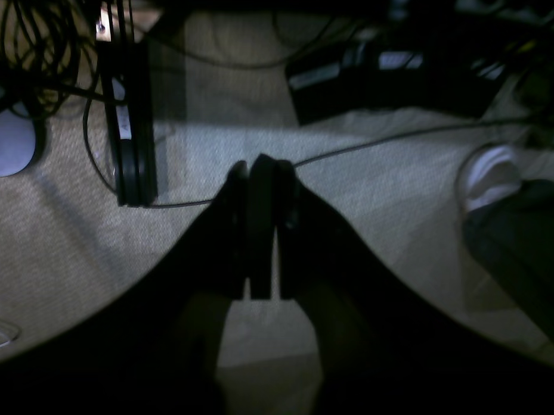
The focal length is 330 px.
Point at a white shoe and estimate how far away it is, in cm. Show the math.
Location: (489, 176)
Endpoints: (473, 151), (497, 200)
Span in pixels = √((497 - 473)² + (200 - 151)²) = 55 px
True span ≈ 10.7 cm
Distance from the camera = focal length × true span / span in pixels = 330 × 10.7 / 55 = 64.2 cm
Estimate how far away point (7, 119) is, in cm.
50.6
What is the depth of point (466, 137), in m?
0.612
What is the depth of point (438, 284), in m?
0.769
